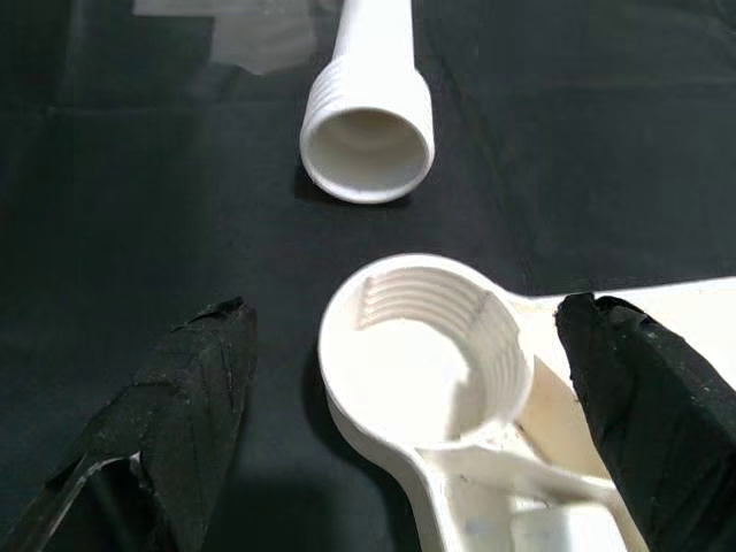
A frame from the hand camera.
depth at pixel (58, 319) (m) ... 0.163
pixel (431, 321) camera distance (m) ... 0.166
direct distance pixel (58, 319)–pixel (431, 321) (m) ... 0.132
pixel (432, 246) camera depth (m) ... 0.191
lens-to-pixel (627, 397) distance (m) ... 0.079
